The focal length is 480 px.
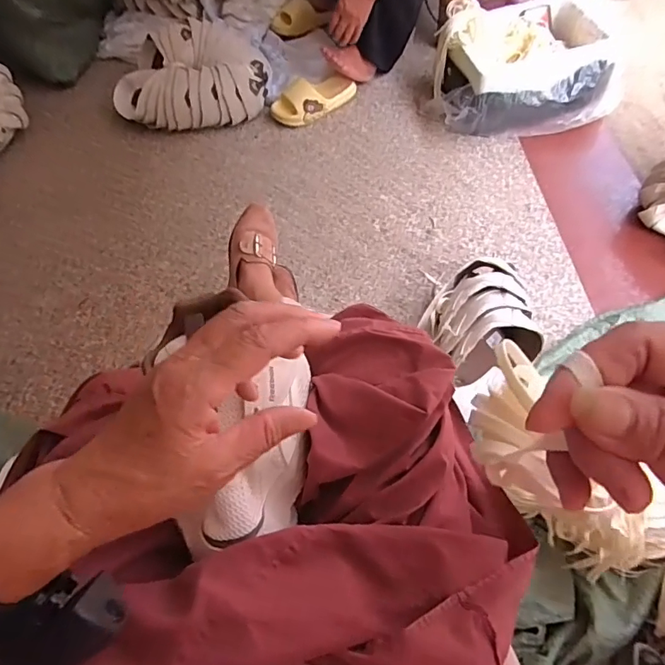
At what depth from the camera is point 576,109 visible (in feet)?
3.748

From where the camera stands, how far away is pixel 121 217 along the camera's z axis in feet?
3.786

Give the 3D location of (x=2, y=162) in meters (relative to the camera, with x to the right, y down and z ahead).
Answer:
(-0.888, -0.457, 1.286)

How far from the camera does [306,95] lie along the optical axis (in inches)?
49.04

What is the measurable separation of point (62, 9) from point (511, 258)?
1.461 meters

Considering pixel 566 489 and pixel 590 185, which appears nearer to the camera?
pixel 566 489

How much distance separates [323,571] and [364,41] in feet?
4.269

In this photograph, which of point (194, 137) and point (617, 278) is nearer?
point (617, 278)

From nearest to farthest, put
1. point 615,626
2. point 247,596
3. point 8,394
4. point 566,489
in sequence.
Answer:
point 566,489 → point 247,596 → point 615,626 → point 8,394

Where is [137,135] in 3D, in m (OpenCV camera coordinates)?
(-0.527, -0.534, 1.297)

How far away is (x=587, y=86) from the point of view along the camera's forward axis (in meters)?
1.112

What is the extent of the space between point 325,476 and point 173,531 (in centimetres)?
14.5

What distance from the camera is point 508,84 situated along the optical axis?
110.4 centimetres

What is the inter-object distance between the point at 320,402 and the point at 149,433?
0.687 feet

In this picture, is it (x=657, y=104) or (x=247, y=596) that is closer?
(x=247, y=596)

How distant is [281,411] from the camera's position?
0.833 ft

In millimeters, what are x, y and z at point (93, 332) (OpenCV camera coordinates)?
(-502, -1, 1004)

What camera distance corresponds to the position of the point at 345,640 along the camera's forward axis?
0.308 metres

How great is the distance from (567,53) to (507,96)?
0.637ft

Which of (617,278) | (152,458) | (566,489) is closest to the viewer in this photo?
(566,489)

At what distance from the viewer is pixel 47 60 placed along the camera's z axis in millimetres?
1350

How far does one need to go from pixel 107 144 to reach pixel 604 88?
4.145ft

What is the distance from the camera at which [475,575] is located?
0.370 metres
